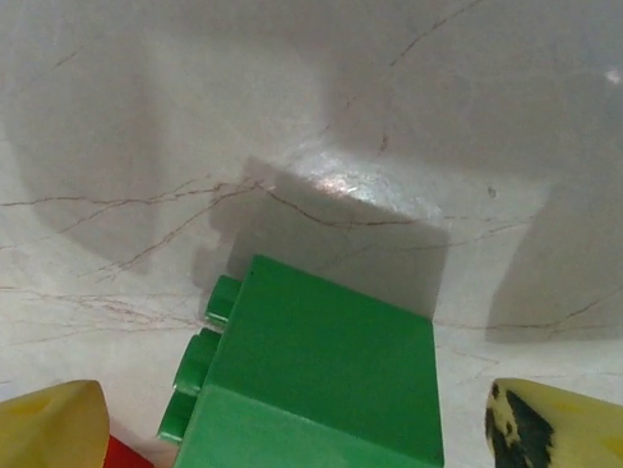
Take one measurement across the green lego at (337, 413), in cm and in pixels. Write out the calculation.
Actual size: about 4.4 cm
Opposite edges: (184, 355), (442, 453)
Size in the image = sqrt((442 - 184)^2 + (453 - 355)^2) = 276 px
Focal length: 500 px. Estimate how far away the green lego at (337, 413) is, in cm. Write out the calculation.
Distance from the camera = focal length * actual size / size in the image = 500 * 4.4 / 276 = 8.0 cm
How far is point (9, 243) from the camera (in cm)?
10.9
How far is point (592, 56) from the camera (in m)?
0.069
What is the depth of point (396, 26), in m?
0.072
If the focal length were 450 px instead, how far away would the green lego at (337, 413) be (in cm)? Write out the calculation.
Distance from the camera = focal length * actual size / size in the image = 450 * 4.4 / 276 = 7.2 cm
